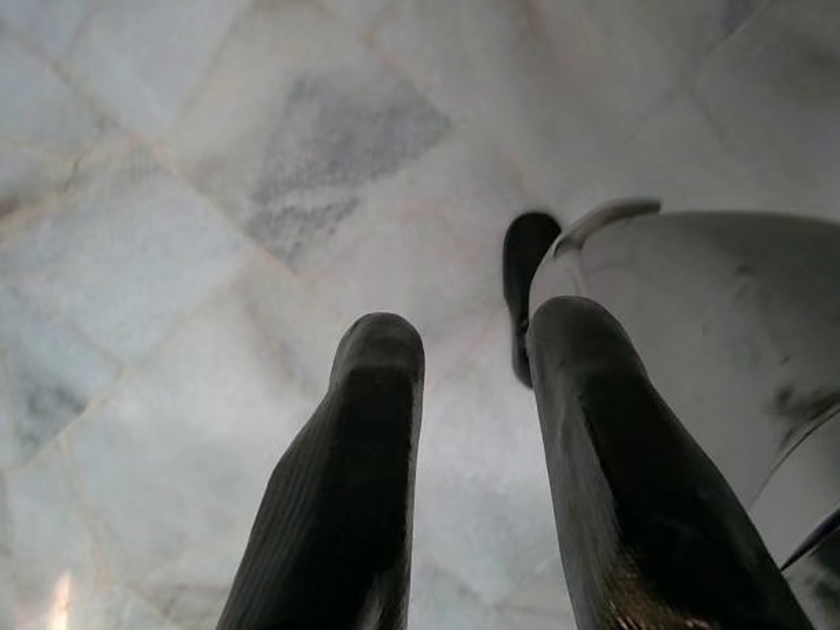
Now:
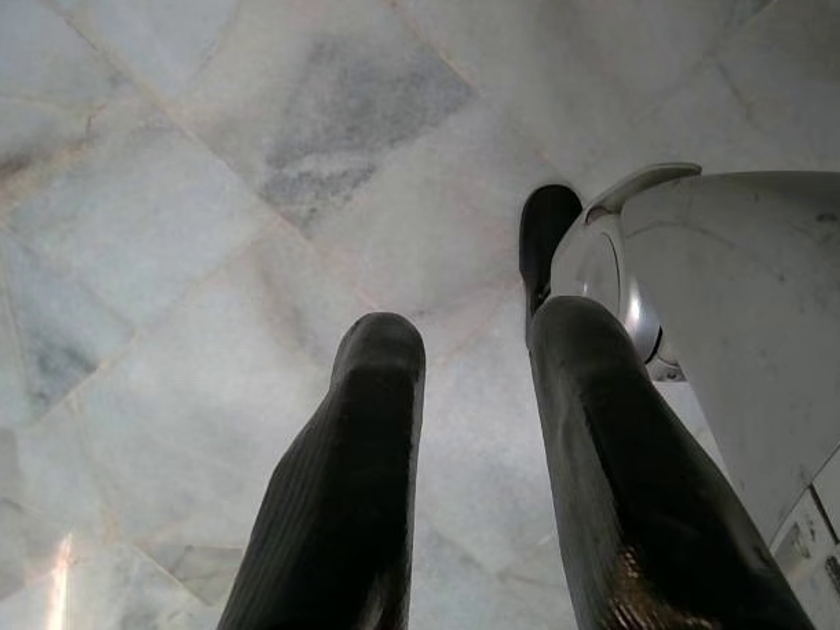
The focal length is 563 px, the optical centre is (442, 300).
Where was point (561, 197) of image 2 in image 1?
[541, 224]
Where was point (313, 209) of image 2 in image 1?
[298, 243]
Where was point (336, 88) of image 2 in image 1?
[318, 125]
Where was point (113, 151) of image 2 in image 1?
[100, 193]
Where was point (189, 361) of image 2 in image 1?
[178, 397]
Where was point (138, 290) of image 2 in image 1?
[126, 329]
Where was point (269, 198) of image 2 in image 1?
[254, 234]
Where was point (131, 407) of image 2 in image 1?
[121, 446]
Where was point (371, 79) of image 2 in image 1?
[351, 115]
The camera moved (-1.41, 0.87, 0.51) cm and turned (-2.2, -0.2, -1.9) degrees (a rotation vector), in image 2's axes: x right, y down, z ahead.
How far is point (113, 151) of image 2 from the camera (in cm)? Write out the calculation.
Match in image 1: (100, 193)
Lens distortion: small
Without the rotation = (100, 193) rotated by (2.2, 0.2, 1.9) degrees = (104, 159)
Disparity in x = 104 - 113 = -9 px, too small to triangulate
Depth by eye ≈ 64.8 cm
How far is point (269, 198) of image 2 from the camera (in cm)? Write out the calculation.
Match in image 1: (254, 234)
Lens distortion: small
Without the rotation = (254, 234) rotated by (2.2, 0.2, 1.9) degrees = (258, 206)
Disparity in x = 258 - 269 = -11 px
Pixels from centre = 258 - 442 = -184 px
Depth = (focal length × move right - pixels from centre × move ahead) / disparity = (563 × (-1.41) - (-184) × 0.51) / (-11) = (-793.83 - (-93.84)) / (-11) = -699.99 / (-11) = 63.6 cm
